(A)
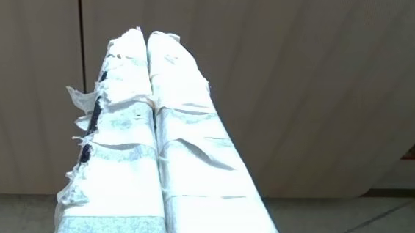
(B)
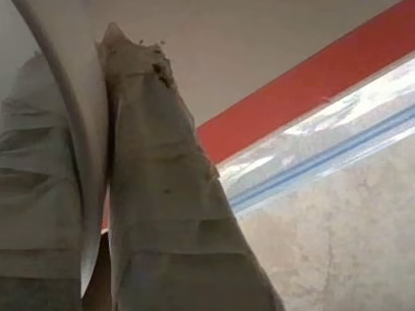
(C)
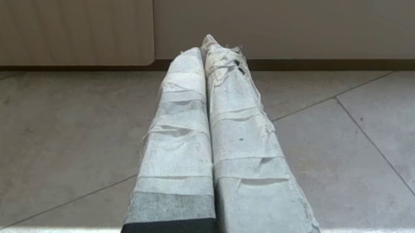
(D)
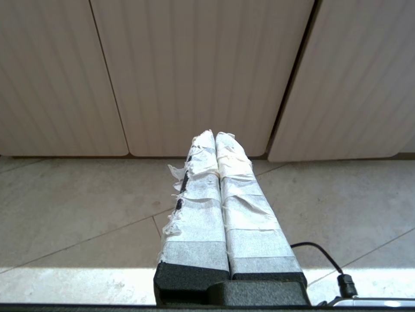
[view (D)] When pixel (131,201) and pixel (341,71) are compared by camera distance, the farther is pixel (131,201).
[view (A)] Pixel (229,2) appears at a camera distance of 426 millimeters.
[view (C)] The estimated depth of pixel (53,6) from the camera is 713 millimeters.
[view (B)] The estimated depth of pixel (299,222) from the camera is 736 millimeters.
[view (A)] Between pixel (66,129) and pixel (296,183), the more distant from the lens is pixel (296,183).
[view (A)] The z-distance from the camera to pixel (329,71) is 532 millimeters.
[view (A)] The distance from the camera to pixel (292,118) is 607 millimeters.
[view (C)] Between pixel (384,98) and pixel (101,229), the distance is 655 millimeters.
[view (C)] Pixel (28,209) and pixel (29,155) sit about 113 millimeters from each other.
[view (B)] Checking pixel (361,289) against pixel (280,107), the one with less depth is pixel (280,107).
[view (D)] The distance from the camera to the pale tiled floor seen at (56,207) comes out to 814 millimeters.
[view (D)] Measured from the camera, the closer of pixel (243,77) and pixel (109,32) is pixel (109,32).
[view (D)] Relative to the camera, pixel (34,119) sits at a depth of 748 millimeters.
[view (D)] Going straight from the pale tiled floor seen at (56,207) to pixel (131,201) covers 223 millimeters.
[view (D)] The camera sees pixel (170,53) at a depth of 612 millimeters.
